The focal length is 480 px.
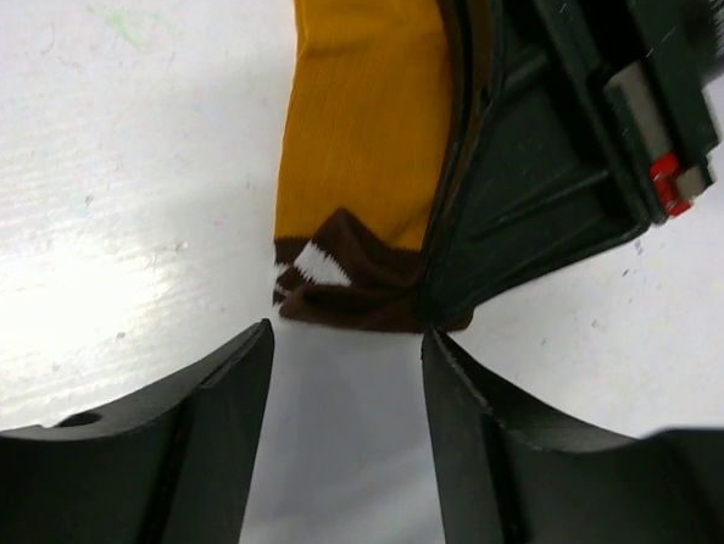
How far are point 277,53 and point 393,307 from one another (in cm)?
11.1

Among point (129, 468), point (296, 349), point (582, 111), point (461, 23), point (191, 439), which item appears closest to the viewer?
point (129, 468)

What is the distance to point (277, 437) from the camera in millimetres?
174

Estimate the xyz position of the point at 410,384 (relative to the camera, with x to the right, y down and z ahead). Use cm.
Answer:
(1.9, 4.5, 19.1)

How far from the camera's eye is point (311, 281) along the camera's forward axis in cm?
18.1

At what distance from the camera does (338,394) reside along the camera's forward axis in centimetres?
18.2

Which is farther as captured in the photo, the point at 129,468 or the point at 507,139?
the point at 507,139

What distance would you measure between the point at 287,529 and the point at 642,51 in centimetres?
19.0

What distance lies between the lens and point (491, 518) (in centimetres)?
7.0

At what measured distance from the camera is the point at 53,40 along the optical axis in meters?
0.168

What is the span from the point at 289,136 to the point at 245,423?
0.371 feet

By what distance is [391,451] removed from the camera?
0.186m

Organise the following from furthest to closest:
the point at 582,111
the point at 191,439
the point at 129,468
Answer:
1. the point at 582,111
2. the point at 191,439
3. the point at 129,468

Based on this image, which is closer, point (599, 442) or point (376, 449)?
point (599, 442)

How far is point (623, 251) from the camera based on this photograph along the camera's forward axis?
9.00 inches

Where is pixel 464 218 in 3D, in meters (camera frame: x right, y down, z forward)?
(0.035, -0.018, 0.160)

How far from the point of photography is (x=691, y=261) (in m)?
0.240

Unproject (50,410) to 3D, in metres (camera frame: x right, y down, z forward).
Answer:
(-0.103, 0.046, 0.156)

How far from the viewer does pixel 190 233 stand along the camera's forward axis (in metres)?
0.174

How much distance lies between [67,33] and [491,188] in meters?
0.159

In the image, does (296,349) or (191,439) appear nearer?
(191,439)

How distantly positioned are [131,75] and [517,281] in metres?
0.157

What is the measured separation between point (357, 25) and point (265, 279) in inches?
4.27
